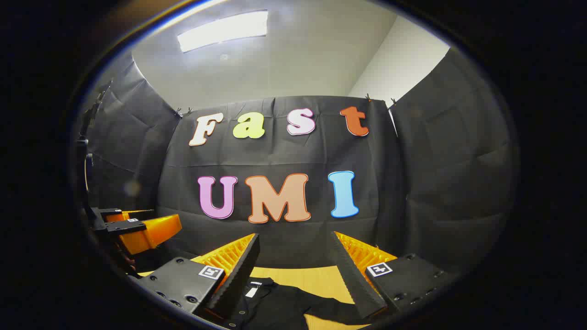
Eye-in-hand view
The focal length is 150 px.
Prompt: Can you tell how far point (216, 128) is from the camera?
Response: 996 millimetres

Prompt: In this picture, how far from the camera is point (202, 221)?
Response: 803 millimetres

Prompt: Tell me: point (208, 110) or the table seen at (297, 274), which is nearer the camera?
Response: the table seen at (297, 274)

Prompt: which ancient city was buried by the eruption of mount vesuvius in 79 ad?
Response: pompeii was buried by that eruption, along with nearby towns like herculaneum.

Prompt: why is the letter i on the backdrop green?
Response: it's actually blue

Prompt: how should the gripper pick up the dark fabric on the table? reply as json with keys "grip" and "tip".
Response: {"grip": "pinch a loose edge or fold between the fingers", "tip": "lift slowly so the fabric doesn't slip or snag"}

Prompt: What's the depth of point (213, 113) in this frame?
Response: 1047 millimetres

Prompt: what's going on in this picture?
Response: a fisheye view shows a gripper with orange-yellow ridged fingers over a table with some dark fabric on it, in front of a black backdrop with colorful letters.

